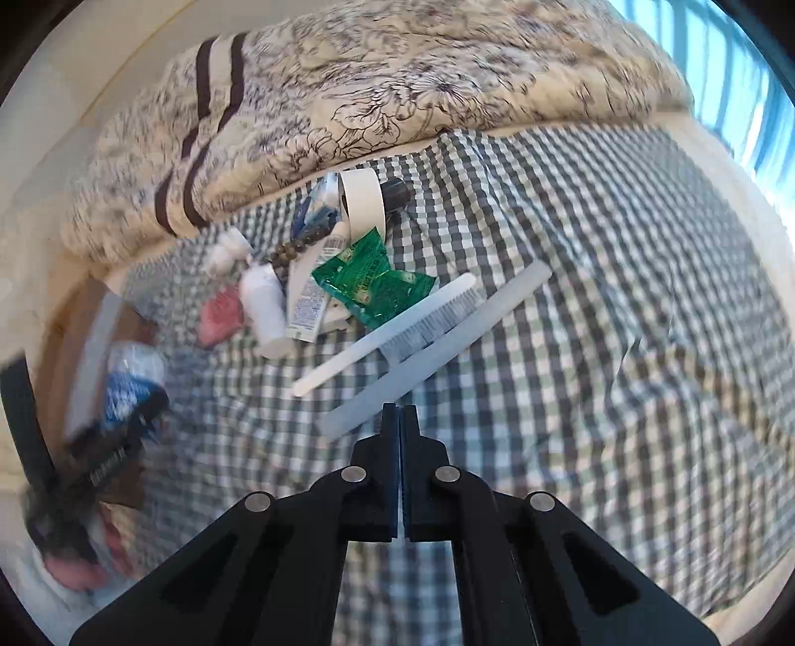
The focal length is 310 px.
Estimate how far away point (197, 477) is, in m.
0.215
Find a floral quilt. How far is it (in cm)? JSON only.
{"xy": [244, 115], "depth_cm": 44.3}
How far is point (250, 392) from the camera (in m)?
0.250
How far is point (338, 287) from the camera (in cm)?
23.7
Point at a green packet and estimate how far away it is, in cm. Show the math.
Pixel: (360, 277)
Edge pixels: (342, 251), (407, 308)
Span in pixels = √((407 - 342)² + (308 - 251)²) = 86 px
Physical span ≈ 7.0 cm
Depth = focal length × physical span / span in pixels = 310 × 7.0 / 86 = 25.2 cm
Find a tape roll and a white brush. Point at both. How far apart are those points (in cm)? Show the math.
Tape roll: pixel (360, 185), depth ≈ 23.2 cm
White brush: pixel (415, 328), depth ≈ 22.9 cm
Difference across the image ≈ 12.7 cm
Depth difference = 23.2 - 22.9 = 0.3 cm
Straight-line distance = √(difference across the image² + depth difference²) = √(12.7² + 0.3²) = 12.7 cm
